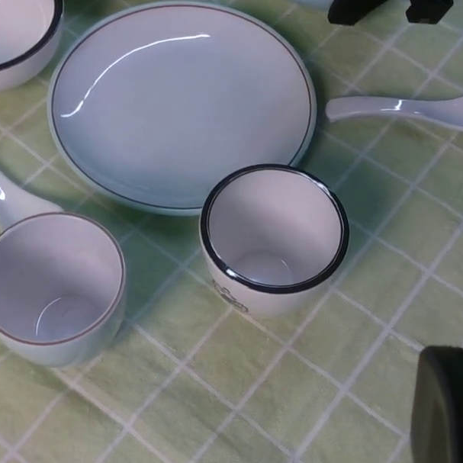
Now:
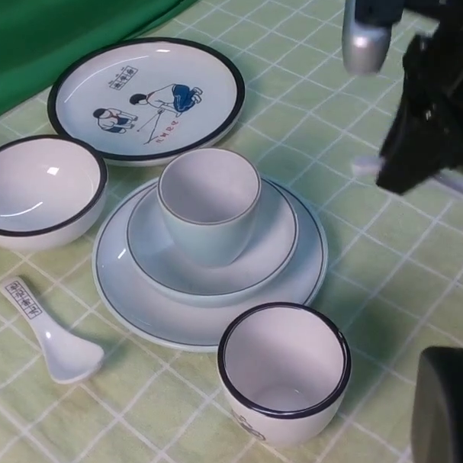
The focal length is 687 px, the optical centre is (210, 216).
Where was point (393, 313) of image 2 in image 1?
[383, 176]
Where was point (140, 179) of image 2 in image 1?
[101, 13]
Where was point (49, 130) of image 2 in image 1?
out of view
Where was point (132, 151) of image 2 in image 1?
out of view
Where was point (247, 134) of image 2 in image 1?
out of view
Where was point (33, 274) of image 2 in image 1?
out of view
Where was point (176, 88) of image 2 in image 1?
out of view
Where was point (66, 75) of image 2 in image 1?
out of view
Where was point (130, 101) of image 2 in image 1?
out of view
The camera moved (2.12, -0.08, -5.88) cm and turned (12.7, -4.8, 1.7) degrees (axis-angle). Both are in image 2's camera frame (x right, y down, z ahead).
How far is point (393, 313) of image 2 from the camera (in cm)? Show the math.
Match in image 1: (383, 176)
Lens distortion: small
Without the rotation = (383, 176) rotated by (-12.7, 4.8, -1.7) degrees = (449, 324)
Disparity in x = 449 - 393 = 56 px
Pixels from centre = 449 - 210 = 239 px
Depth = (focal length · move right - pixels from centre · move ahead) / disparity = (687 · 2.12 - 239 · (-5.88)) / 56 = (1456.44 - (-1405.32)) / 56 = 2861.76 / 56 = 51.1 cm
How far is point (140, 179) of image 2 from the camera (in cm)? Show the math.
Match in image 1: (101, 13)
Lens distortion: small
Without the rotation = (101, 13) rotated by (-12.7, 4.8, -1.7) degrees = (159, 174)
Disparity in x = 159 - 140 = 19 px
Pixels from centre = 159 - 210 = -51 px
Depth = (focal length · move right - pixels from centre · move ahead) / disparity = (687 · 2.12 - (-51) · (-5.88)) / 19 = (1456.44 - 299.88) / 19 = 1156.56 / 19 = 60.9 cm
